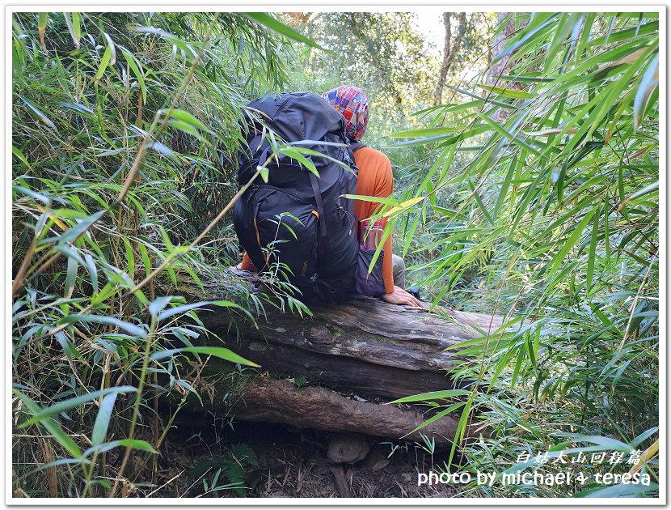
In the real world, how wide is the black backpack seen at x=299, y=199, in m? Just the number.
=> 0.417
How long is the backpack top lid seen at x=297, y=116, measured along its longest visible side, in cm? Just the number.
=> 34.5
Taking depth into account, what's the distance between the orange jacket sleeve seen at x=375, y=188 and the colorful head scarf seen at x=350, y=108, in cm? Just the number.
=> 35.8
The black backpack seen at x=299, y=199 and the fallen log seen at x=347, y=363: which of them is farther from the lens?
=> fallen log
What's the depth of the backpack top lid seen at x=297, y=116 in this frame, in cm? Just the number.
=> 164.1
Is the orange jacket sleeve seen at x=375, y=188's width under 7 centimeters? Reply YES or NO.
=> NO.
